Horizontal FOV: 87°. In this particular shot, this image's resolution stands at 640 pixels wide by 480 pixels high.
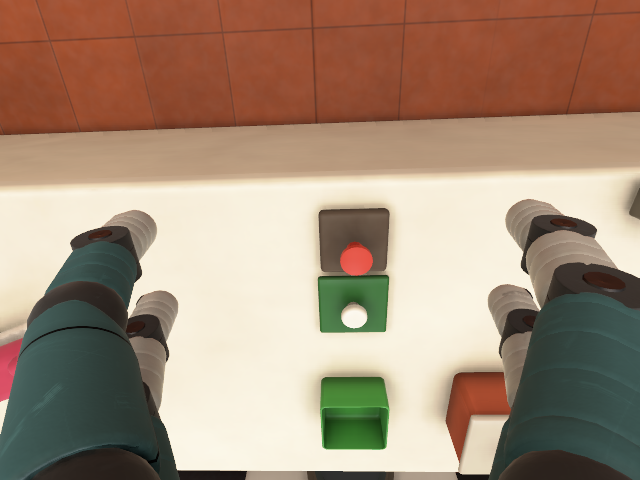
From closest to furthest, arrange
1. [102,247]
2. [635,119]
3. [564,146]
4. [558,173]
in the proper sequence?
[102,247] < [558,173] < [564,146] < [635,119]

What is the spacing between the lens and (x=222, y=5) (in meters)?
1.09

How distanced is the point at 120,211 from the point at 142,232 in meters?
0.35

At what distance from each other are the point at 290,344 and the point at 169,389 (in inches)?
9.01

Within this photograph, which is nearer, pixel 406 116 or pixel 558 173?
pixel 558 173

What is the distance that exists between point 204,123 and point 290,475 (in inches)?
56.14

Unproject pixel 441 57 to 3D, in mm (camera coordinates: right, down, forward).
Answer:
(411, -618, 1136)

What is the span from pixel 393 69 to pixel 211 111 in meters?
0.67

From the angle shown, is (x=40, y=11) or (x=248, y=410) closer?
(x=248, y=410)

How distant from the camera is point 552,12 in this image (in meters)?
1.07

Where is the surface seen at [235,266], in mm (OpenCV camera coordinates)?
(-113, 35, 447)

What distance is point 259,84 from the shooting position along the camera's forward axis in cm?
118.8

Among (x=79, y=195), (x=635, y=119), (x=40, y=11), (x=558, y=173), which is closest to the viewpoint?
(x=558, y=173)

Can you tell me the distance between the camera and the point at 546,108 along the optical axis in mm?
1197

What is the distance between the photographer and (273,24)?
110.7 centimetres

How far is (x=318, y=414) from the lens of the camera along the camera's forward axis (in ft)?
1.88

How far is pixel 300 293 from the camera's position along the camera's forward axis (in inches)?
18.24

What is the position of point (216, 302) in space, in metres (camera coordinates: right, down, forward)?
(-0.146, 0.088, 0.474)

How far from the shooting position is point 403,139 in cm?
87.5

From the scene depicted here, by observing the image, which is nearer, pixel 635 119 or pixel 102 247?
pixel 102 247

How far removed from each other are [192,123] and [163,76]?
0.576 ft

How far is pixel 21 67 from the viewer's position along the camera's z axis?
3.887 feet

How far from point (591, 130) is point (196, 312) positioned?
1.06 metres
